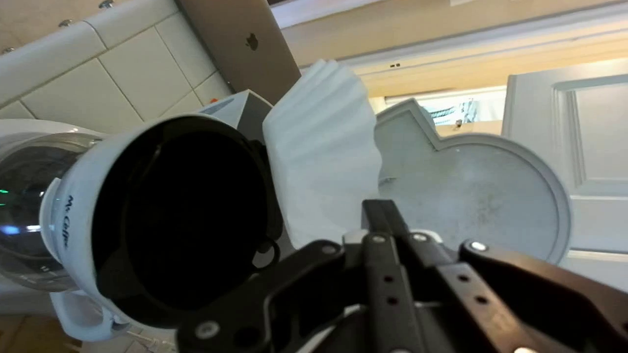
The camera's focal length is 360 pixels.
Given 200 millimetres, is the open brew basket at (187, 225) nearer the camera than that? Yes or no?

no

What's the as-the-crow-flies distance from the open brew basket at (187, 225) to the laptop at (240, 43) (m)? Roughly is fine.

0.54

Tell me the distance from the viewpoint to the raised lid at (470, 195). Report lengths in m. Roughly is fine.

0.34

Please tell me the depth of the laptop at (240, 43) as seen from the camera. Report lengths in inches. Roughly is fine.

28

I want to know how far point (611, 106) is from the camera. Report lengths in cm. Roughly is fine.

57

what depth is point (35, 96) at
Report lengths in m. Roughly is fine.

0.43

